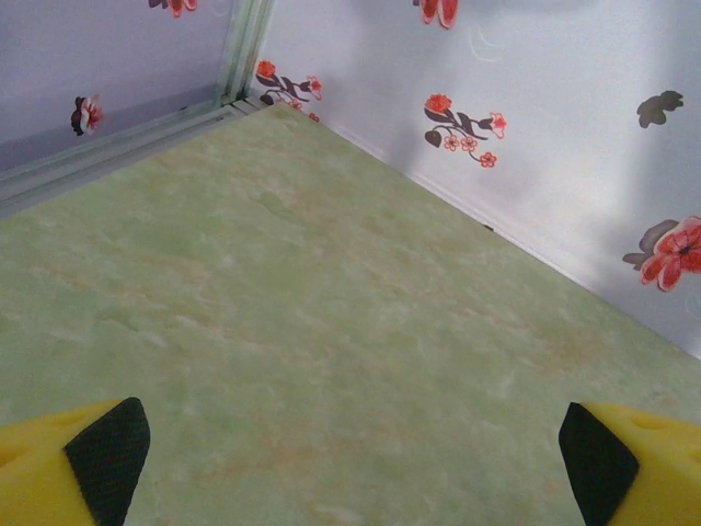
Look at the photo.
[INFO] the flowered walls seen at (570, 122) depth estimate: 490 mm.
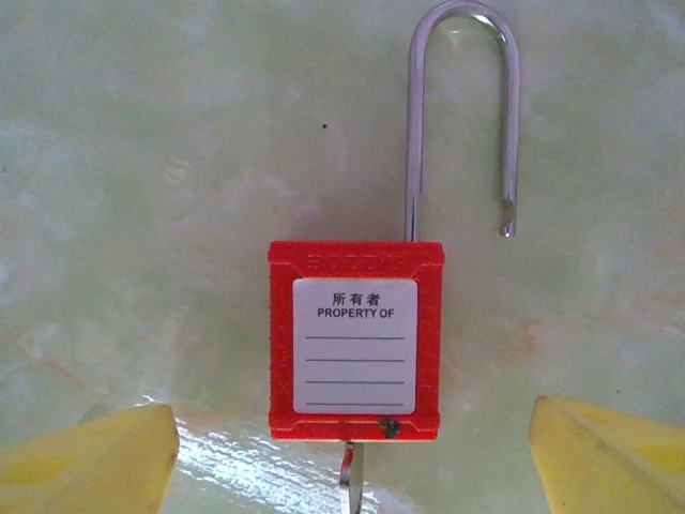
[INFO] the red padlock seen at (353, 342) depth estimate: 92 mm.
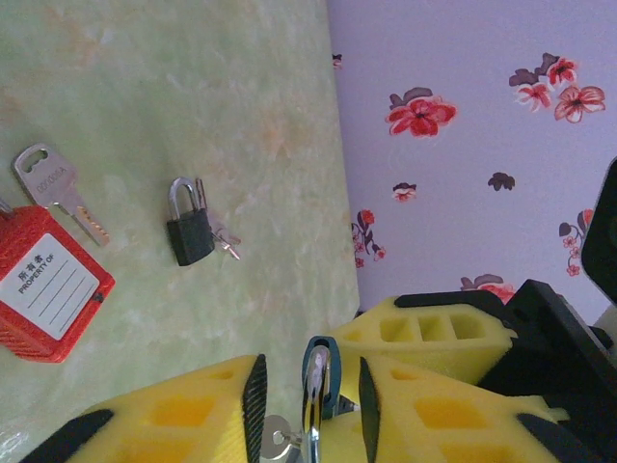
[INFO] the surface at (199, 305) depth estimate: 250 mm.
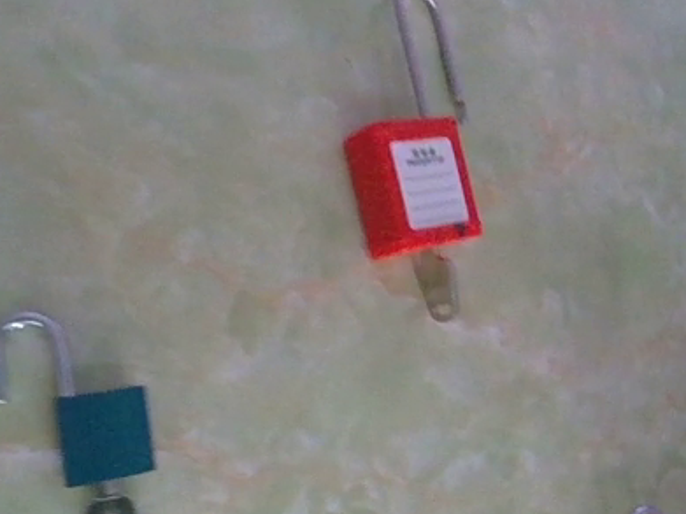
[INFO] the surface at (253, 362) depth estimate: 220 mm.
